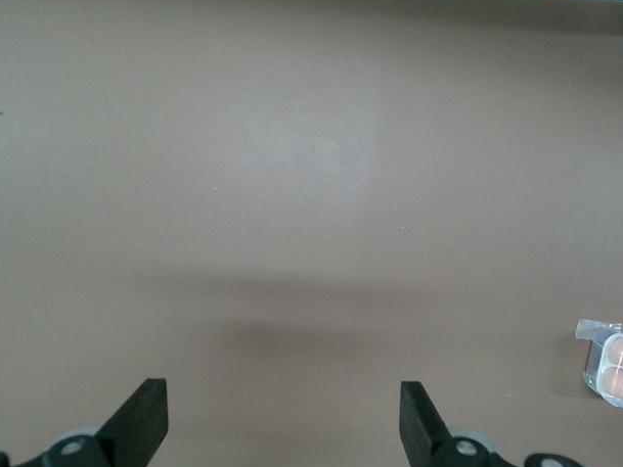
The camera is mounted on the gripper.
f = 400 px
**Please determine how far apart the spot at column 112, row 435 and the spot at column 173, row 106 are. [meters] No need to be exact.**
0.52m

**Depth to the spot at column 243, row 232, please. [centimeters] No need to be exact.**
57cm

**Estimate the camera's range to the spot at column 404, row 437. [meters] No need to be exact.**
0.14m

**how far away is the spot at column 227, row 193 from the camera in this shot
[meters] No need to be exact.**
0.57m

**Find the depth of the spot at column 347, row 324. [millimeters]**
584mm

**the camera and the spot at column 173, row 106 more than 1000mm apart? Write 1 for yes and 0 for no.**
0

